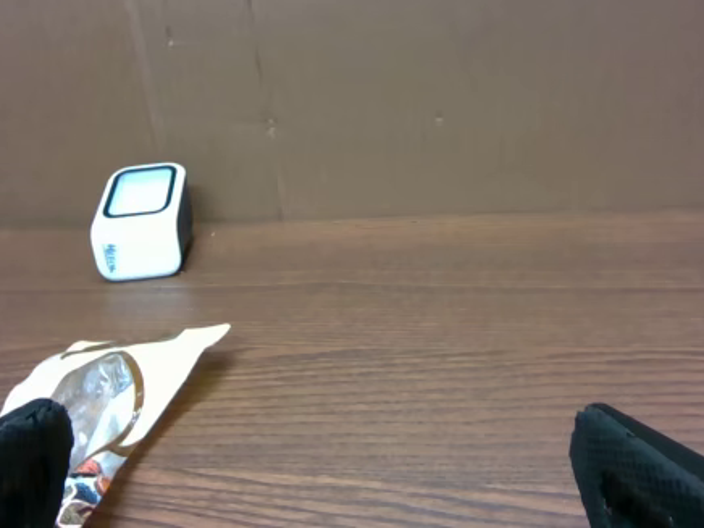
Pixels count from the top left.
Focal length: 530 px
Would the packet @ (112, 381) have to shift to the right or to the left to be centred horizontally in the shot?
right
With a forward move of 40 centimetres, do the fingertips end up short of where they'd be level with the packet? Yes or no?
No
